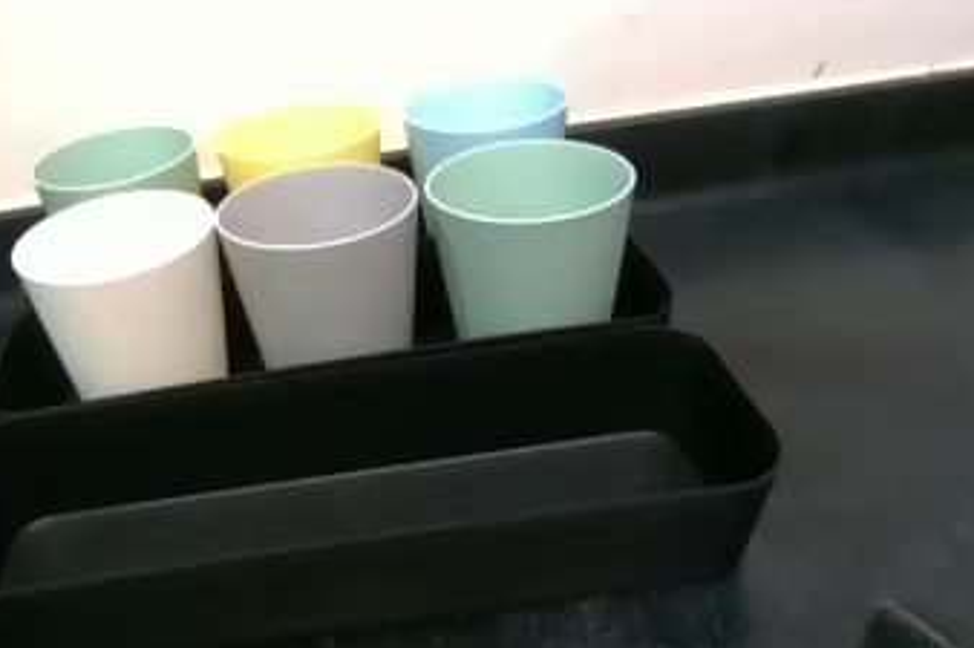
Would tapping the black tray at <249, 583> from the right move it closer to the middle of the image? No
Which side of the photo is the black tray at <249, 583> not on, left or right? Right
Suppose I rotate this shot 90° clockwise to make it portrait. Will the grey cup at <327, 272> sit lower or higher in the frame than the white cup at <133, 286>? Lower
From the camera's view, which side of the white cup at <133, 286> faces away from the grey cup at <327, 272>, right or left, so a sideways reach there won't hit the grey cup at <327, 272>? Left
